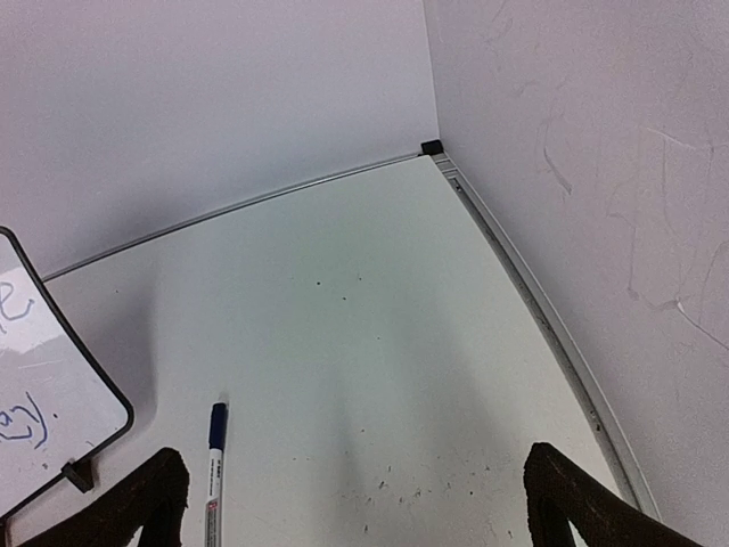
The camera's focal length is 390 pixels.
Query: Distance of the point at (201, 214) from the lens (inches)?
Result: 23.4
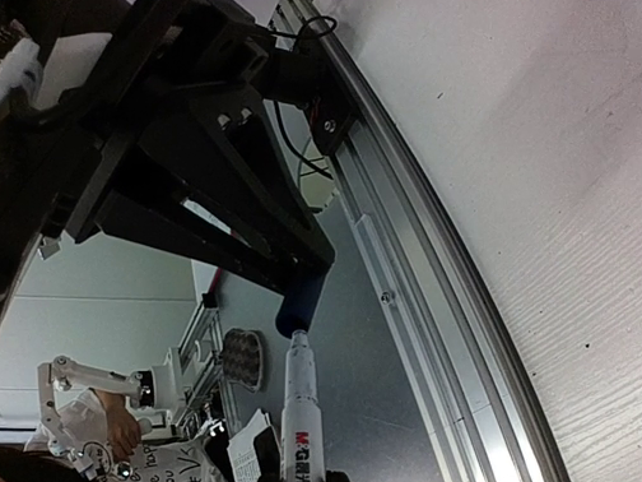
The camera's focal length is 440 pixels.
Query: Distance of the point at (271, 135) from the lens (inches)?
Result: 6.7
